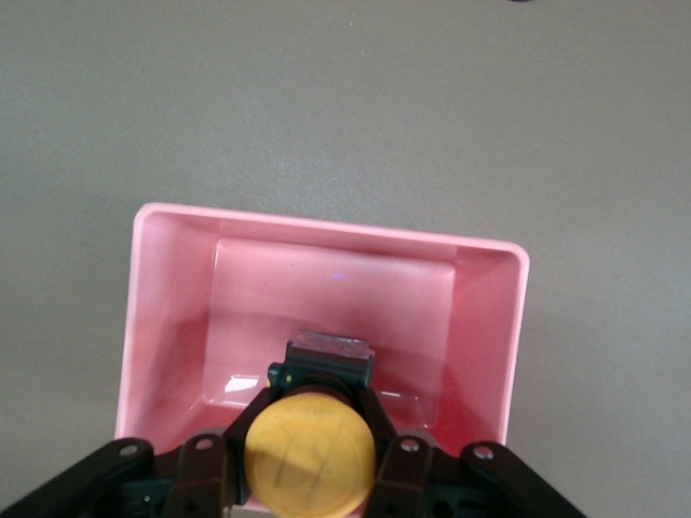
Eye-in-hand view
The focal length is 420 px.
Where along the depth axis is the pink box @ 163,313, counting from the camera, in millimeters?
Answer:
170 millimeters, roughly.
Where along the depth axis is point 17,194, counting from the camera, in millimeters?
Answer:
220 millimeters, roughly.
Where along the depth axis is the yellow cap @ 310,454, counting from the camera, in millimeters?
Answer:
119 millimeters, roughly.
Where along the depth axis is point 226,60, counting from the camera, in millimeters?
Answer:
219 millimeters, roughly.
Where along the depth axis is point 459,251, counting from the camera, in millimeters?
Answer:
174 millimeters, roughly.
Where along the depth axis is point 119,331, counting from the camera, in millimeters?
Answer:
222 millimeters, roughly.
